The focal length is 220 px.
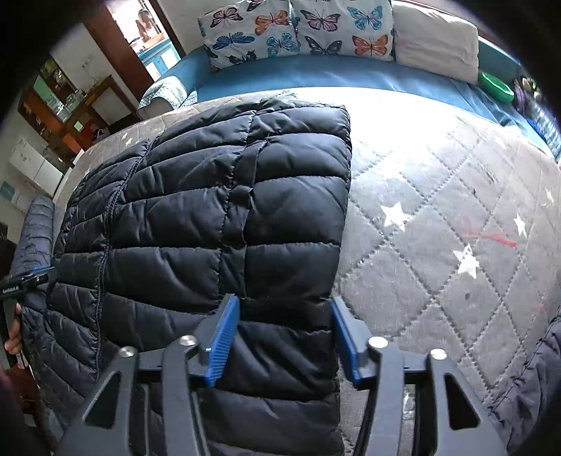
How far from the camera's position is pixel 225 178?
142 millimetres

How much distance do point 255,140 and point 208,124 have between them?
7.4cm

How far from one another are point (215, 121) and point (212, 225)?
0.406 feet

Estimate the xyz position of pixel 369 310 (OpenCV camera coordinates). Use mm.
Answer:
(57, 42, 127)

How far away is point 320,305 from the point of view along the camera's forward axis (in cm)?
10.4

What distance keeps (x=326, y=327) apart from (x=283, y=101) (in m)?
0.186

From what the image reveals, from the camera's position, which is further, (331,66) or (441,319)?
(331,66)

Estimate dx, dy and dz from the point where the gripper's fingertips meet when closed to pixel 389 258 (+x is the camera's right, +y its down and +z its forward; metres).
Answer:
(0.075, -0.027, 0.008)

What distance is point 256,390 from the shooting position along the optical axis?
0.325 ft

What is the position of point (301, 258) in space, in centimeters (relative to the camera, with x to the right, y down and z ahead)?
(1.1, 0.7, 11.1)

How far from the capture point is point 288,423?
0.288 feet

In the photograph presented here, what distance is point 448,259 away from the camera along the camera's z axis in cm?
12.7

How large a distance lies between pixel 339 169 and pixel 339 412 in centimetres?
14.6

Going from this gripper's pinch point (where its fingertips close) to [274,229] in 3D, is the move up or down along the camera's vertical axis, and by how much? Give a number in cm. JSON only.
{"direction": "up", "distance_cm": 4.5}

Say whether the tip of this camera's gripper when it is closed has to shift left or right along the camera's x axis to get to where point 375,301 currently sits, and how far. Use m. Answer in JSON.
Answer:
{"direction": "right", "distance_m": 0.061}

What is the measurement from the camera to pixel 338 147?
132 millimetres

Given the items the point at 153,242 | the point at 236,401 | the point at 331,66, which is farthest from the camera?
the point at 331,66

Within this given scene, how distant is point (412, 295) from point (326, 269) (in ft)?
0.229

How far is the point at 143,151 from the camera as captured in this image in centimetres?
21.1

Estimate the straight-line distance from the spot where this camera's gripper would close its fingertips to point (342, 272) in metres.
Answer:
0.045

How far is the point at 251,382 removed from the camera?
100mm

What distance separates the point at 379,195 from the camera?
157mm

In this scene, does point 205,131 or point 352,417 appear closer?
point 352,417

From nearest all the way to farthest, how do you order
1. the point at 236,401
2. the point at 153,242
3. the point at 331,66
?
the point at 236,401
the point at 153,242
the point at 331,66

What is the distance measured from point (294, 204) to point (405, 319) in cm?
10.3

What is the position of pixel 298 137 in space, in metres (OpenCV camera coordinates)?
(0.012, -0.075, 0.138)

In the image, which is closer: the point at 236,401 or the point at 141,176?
the point at 236,401
